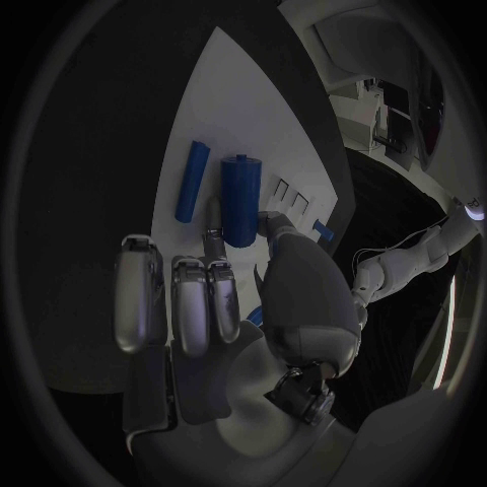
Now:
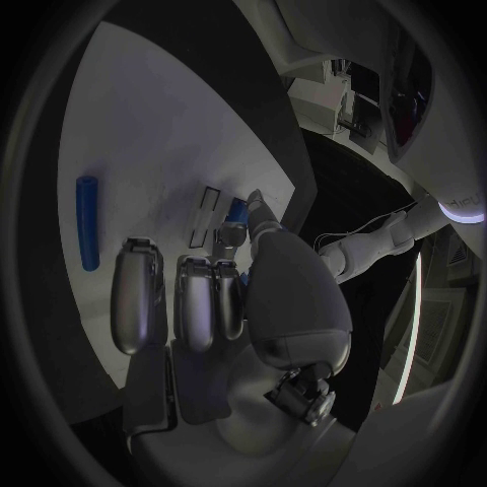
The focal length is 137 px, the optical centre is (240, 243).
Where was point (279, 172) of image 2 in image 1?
[326, 181]
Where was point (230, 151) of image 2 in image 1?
[294, 154]
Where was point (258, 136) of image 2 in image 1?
[313, 145]
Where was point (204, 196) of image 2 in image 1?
[277, 185]
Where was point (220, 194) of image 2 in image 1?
[288, 188]
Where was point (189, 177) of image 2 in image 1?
[266, 168]
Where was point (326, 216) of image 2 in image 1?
[362, 236]
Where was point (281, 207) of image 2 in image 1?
[325, 215]
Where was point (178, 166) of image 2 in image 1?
[260, 157]
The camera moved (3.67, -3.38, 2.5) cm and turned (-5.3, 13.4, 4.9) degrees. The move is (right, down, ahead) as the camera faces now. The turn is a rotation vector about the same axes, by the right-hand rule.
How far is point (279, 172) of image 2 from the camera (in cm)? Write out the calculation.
Match in image 1: (326, 181)
Lens distortion: too large to triangulate
Estimated depth ~ 24.0 cm
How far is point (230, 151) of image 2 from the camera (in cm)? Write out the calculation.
Match in image 1: (294, 154)
Lens distortion: too large to triangulate
Estimated depth ~ 13.9 cm
